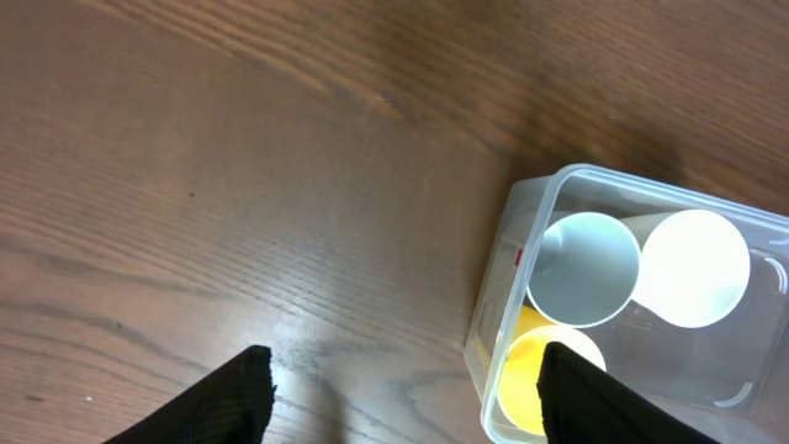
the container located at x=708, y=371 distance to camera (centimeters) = 37.5
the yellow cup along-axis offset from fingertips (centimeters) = 14.7
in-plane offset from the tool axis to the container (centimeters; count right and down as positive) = (29.3, 22.0)
